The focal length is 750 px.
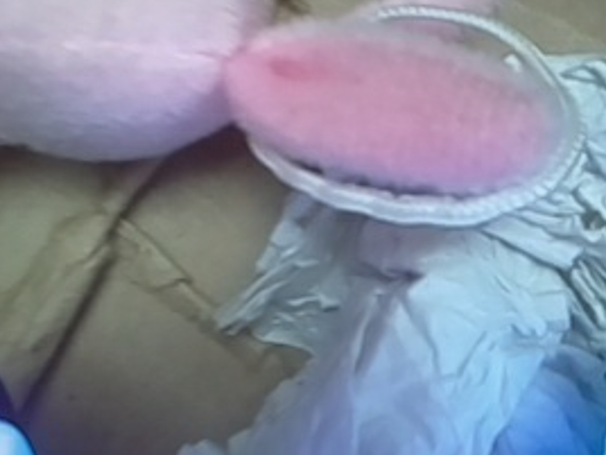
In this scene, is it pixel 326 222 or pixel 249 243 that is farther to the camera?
pixel 249 243

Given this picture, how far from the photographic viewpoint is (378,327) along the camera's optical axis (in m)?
0.073

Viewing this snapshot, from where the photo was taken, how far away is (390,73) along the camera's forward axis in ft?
0.218

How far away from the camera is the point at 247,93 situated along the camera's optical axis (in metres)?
0.072

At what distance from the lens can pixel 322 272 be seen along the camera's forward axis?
3.59 inches

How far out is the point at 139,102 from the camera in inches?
2.83

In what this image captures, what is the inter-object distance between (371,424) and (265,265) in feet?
0.088

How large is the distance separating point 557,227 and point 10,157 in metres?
0.072

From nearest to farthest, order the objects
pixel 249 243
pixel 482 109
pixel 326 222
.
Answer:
pixel 482 109
pixel 326 222
pixel 249 243

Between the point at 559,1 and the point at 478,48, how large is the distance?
0.168 feet

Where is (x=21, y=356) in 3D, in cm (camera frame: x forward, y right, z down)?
(10.2, -3.8, 1.8)

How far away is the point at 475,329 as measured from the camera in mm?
71

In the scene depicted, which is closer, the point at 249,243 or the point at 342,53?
the point at 342,53

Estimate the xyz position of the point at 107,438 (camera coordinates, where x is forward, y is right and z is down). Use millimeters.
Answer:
(105, -27, 29)

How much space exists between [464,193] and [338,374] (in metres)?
0.022

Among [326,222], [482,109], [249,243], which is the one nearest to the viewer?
[482,109]

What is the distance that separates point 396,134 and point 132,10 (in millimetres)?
27

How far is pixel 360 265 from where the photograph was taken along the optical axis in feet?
0.260

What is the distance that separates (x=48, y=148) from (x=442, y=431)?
0.049m

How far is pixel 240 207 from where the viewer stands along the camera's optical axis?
0.343ft

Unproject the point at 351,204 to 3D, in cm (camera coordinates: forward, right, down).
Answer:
(6.7, 0.4, -0.2)

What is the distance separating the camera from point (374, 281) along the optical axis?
0.251ft
